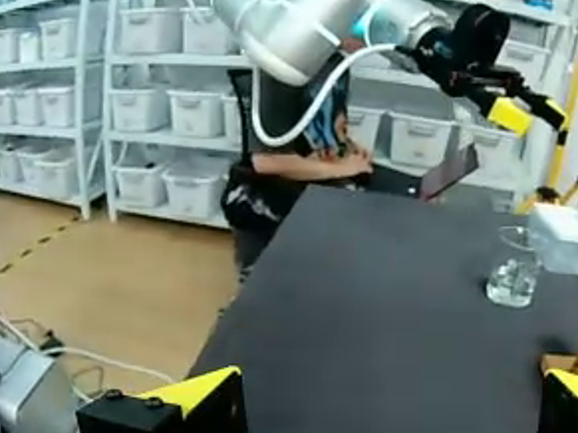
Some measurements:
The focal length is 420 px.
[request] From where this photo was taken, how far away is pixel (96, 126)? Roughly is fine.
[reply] ~8 feet
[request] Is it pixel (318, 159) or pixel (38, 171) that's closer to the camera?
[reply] pixel (318, 159)
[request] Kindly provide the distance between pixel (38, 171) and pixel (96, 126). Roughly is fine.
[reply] ~2 feet
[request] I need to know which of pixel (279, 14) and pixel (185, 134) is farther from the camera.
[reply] pixel (185, 134)
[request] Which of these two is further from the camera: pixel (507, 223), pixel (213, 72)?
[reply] pixel (213, 72)
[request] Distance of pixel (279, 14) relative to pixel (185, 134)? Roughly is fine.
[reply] ~6 feet
